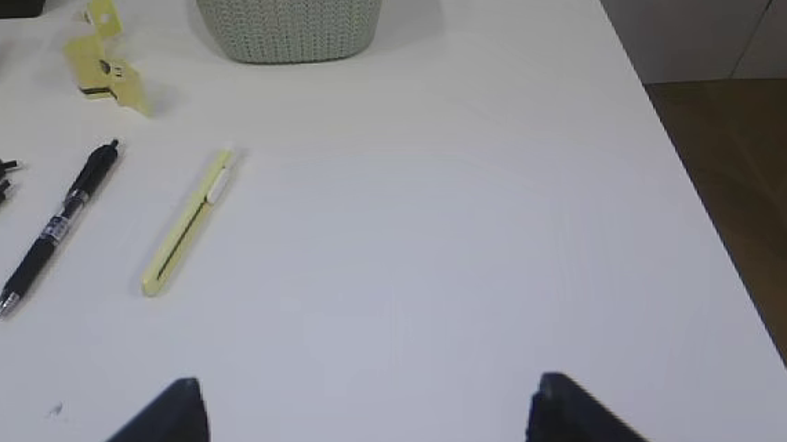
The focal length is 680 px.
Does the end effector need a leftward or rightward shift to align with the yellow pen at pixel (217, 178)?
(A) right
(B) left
(B) left

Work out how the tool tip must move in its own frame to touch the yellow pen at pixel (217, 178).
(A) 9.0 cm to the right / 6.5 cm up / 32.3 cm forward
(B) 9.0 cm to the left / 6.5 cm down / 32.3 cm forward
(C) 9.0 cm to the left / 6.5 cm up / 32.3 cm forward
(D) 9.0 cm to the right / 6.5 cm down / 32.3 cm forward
(B) 9.0 cm to the left / 6.5 cm down / 32.3 cm forward

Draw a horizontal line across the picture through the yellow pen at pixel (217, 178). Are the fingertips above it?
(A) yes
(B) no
(B) no

